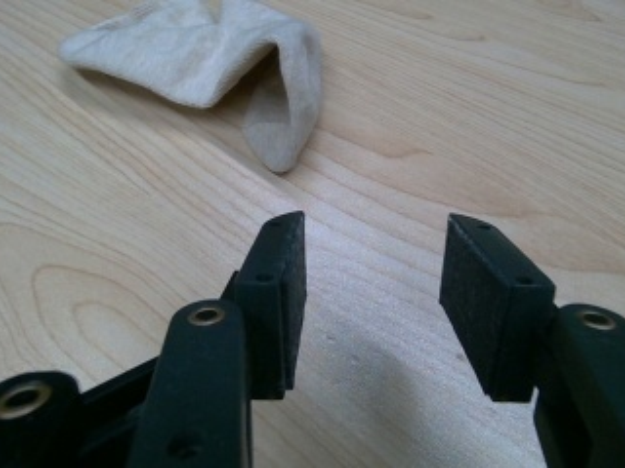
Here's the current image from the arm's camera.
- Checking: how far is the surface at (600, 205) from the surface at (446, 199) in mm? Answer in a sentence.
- The 3D distance between the surface at (600, 205) and the surface at (446, 199) comes to 62 mm.
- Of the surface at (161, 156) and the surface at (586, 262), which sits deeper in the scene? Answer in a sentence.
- Between the surface at (161, 156) and the surface at (586, 262), the more distant from the lens is the surface at (161, 156).
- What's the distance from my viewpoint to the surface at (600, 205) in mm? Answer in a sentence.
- The camera is separated from the surface at (600, 205) by 159 mm.
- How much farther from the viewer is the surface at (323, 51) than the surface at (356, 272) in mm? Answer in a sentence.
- The extra depth of the surface at (323, 51) over the surface at (356, 272) is 70 mm.
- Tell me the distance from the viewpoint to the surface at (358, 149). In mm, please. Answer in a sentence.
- The depth at the surface at (358, 149) is 176 mm.
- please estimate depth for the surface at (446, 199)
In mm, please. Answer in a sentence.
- Along the camera's viewing axis, the surface at (446, 199) is 161 mm out.
